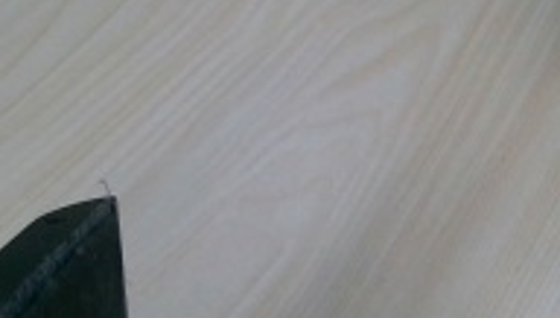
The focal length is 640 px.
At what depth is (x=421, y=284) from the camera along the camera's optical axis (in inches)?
8.75

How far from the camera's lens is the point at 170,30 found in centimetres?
28.0

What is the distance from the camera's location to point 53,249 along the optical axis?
79 millimetres

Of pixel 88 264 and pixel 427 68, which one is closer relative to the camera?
pixel 88 264

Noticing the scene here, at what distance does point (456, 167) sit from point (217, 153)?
0.094 meters

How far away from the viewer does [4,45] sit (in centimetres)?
27.3

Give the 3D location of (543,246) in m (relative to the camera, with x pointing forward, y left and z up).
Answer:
(0.230, -0.099, -0.033)

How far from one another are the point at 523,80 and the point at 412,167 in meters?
0.069

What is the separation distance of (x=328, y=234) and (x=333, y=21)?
4.07 inches

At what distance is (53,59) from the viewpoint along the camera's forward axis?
0.886 ft

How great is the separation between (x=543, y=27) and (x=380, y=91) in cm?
8.7

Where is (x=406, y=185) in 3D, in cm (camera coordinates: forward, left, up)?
(24.3, -4.9, -1.0)

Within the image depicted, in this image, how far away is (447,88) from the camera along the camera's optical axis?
26.6cm

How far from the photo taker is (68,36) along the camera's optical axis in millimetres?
276

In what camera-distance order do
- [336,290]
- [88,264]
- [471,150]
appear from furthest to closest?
[471,150] → [336,290] → [88,264]

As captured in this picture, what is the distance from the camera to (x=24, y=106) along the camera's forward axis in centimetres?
25.8

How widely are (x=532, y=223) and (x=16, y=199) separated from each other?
193 mm

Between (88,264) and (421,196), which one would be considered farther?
(421,196)

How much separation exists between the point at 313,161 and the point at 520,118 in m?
0.090

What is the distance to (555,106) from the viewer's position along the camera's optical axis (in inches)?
10.36

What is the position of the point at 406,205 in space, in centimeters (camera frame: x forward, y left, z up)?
(23.8, -4.9, -1.8)

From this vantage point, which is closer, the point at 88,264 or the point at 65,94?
the point at 88,264

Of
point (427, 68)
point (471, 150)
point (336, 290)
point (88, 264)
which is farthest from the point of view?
point (427, 68)
